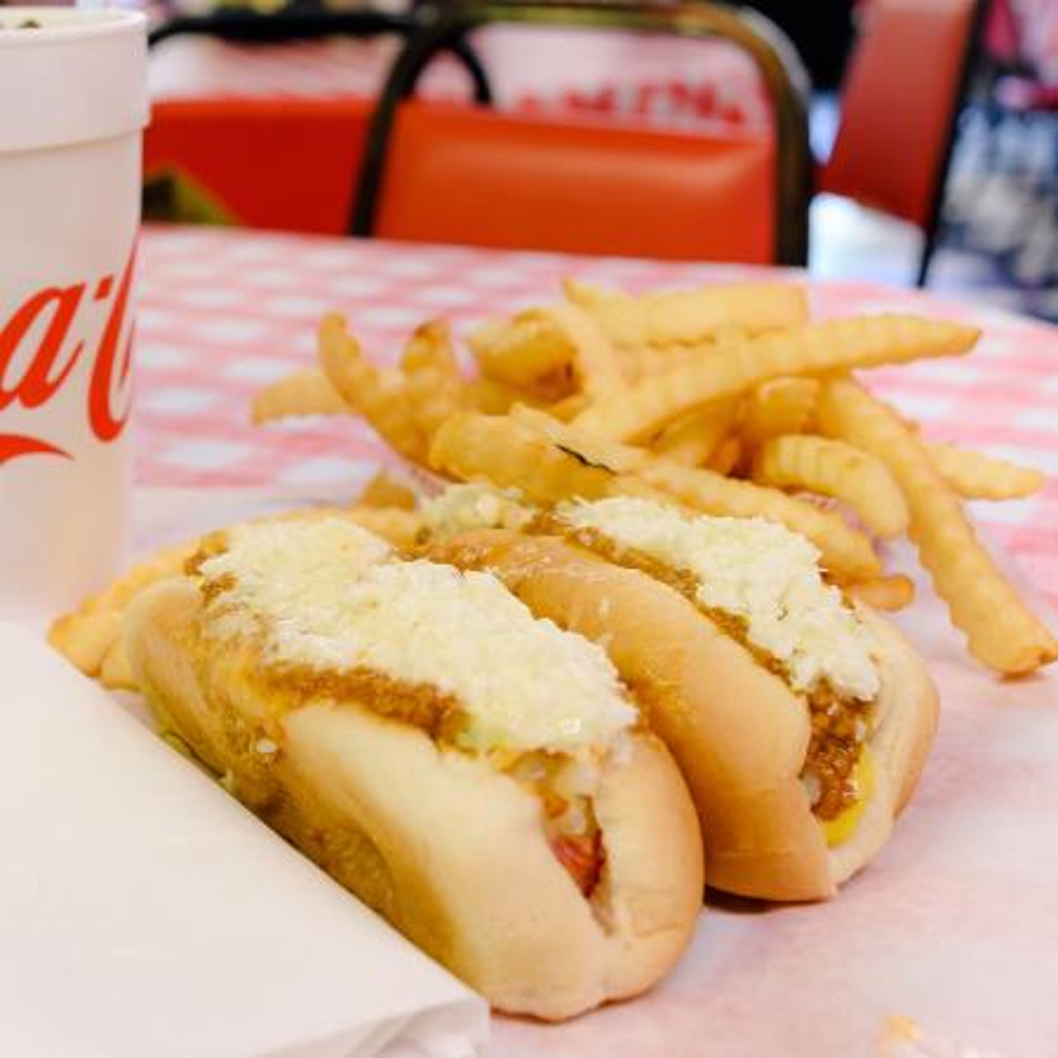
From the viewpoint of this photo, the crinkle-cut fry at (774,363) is 26 inches away.
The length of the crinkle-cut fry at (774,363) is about 4 inches.
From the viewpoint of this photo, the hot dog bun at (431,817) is 19 inches away.
